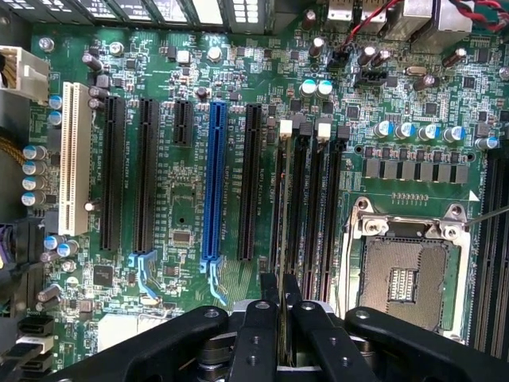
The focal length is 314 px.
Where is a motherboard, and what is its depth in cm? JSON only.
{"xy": [183, 215], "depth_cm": 19.0}
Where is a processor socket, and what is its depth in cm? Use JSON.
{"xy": [402, 278], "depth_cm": 18.8}
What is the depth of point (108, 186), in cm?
18.2
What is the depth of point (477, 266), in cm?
18.8
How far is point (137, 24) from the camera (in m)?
0.18
